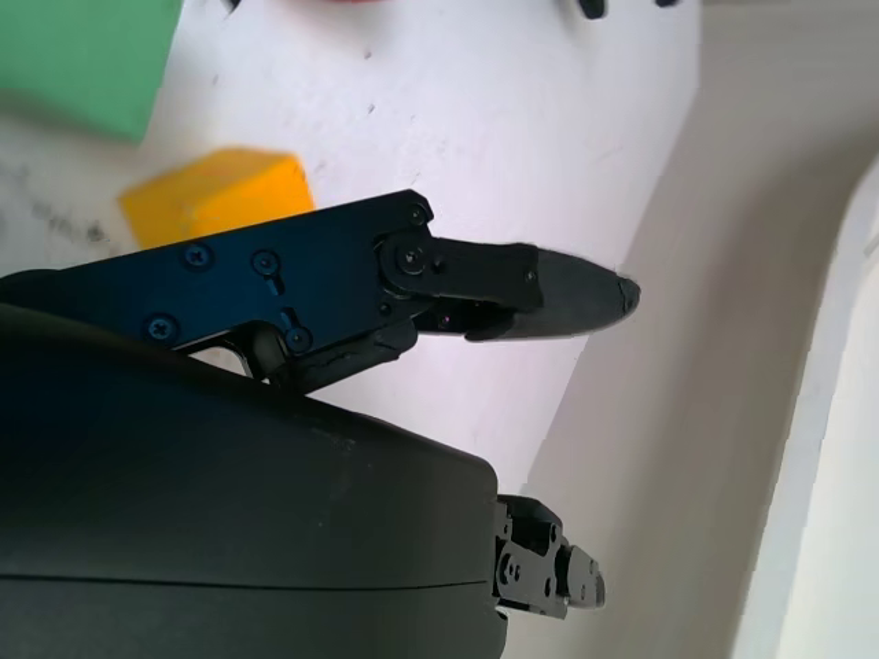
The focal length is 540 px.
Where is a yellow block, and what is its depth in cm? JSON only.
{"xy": [236, 188], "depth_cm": 17.9}
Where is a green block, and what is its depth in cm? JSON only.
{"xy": [84, 62], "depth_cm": 13.7}
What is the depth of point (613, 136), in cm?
62.0
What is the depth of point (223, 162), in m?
0.209
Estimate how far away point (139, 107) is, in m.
0.151
